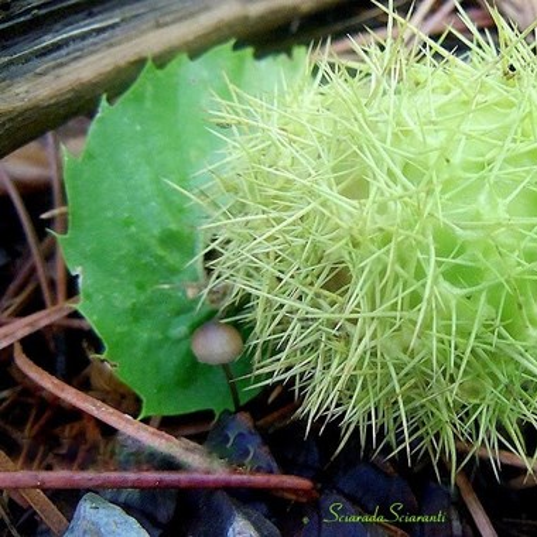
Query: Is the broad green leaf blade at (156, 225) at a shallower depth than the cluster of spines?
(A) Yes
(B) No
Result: (B) No
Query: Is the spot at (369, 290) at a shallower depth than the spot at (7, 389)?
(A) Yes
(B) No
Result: (A) Yes
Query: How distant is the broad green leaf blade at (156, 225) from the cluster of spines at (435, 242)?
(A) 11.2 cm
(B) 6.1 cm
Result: (B) 6.1 cm
